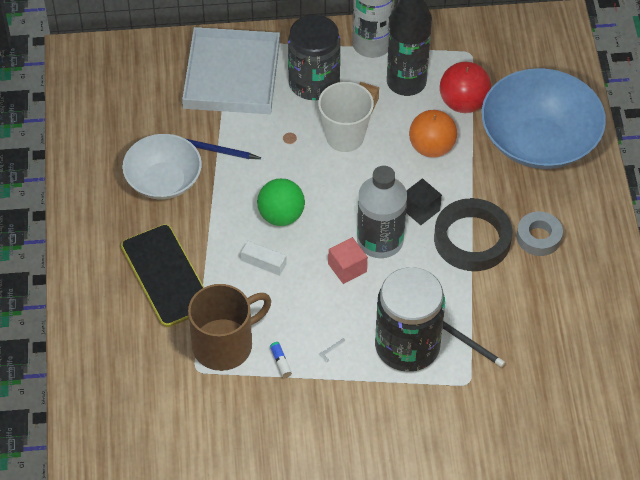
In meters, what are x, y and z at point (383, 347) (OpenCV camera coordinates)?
(0.084, 0.141, 2.351)

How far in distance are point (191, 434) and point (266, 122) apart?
52.4 cm

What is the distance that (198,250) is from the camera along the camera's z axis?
8.160 ft

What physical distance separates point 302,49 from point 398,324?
479 millimetres

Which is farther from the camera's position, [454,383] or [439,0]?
[439,0]

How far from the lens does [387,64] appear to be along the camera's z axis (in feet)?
8.629

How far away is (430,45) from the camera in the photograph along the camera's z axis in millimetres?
2702

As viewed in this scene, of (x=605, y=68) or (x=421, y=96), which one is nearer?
(x=421, y=96)

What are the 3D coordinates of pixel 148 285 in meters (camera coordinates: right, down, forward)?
(-0.234, 0.062, 2.443)

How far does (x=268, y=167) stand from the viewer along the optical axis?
2.569m

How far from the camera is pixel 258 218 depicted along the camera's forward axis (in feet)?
8.261

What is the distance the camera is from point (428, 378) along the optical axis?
7.780 ft

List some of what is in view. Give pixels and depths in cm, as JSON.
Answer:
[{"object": "bowl", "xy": [543, 118], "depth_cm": 261.8}, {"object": "block", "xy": [263, 258], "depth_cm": 245.1}]

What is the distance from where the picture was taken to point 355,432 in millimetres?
2325

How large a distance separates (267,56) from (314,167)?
218mm

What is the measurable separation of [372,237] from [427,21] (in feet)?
1.081

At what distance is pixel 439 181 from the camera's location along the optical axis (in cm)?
255.6
